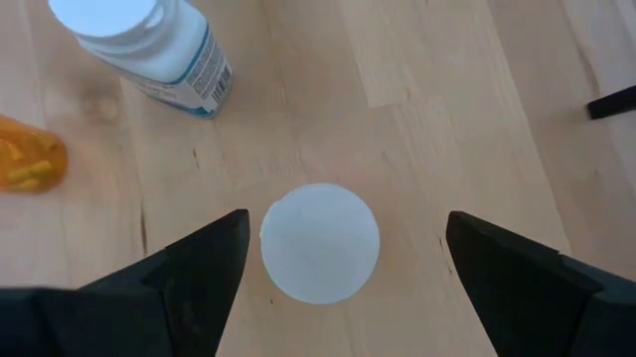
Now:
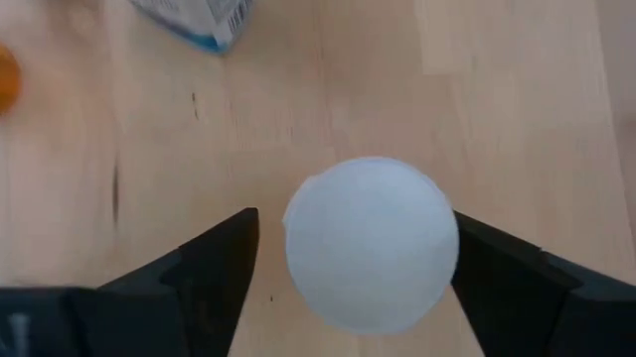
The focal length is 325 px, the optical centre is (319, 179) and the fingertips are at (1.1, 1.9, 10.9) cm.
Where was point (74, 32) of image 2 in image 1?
[102, 117]
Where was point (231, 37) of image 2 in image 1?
[216, 105]
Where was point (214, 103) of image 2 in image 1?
[210, 155]
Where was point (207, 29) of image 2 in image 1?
[197, 104]
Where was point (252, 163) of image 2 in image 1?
[244, 195]
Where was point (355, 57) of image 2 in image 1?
[314, 103]
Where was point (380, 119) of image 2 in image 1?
[339, 149]
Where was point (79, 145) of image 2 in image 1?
[114, 200]
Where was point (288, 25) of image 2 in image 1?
[259, 87]
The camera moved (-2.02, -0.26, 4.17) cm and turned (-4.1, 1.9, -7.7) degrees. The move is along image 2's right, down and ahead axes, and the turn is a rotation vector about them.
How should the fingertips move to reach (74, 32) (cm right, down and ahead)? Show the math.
In image 1: (102, 117)
Lens distortion: small
With the camera's turn undone = (102, 117) rotated by (4.1, -1.9, 7.7) degrees = (94, 60)
Disparity in y = 60 − 32 = 28 px
Pixels from centre = 60 − 179 = -119 px
Depth = (focal length × move down − pixels from centre × move ahead) ÷ disparity = (325 × (-0.26) − (-119) × 4.17) ÷ 28 = (-84.5 − (-496.23)) ÷ 28 = 411.73 ÷ 28 = 14.7 cm
Right of the camera ≈ -11.3 cm
Down from the camera ≈ -6.8 cm
From the fingertips = (right, down, depth) − fingertips = (-11.3, -6.8, 14.7) − (1.1, 1.9, 10.9) = (-12.4, -8.7, 3.8) cm
Is that point where the fingertips would close? no
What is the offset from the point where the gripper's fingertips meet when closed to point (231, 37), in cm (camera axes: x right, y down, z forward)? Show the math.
In image 1: (216, 105)
Lens distortion: small
With the camera's turn undone = (216, 105) rotated by (4.1, -1.9, 7.7) degrees = (215, 65)
Disparity in y = 65 − 37 = 28 px
Pixels from centre = 65 − 179 = -114 px
Depth = (focal length × move down − pixels from centre × move ahead) ÷ disparity = (325 × (-0.26) − (-114) × 4.17) ÷ 28 = (-84.5 − (-475.38)) ÷ 28 = 390.88 ÷ 28 = 14.0 cm
Right of the camera = (x − centre x) × depth ÷ focal length = (231 − 319) × 14.0 ÷ 325 = -3.8 cm
Down from the camera = (y − centre y) × depth ÷ focal length = (37 − 179) × 14.0 ÷ 325 = -6.1 cm
From the fingertips = (right, down, depth) − fingertips = (-3.8, -6.1, 14.0) − (1.1, 1.9, 10.9) = (-4.9, -8.0, 3.1) cm
Is that point where the fingertips would close? no
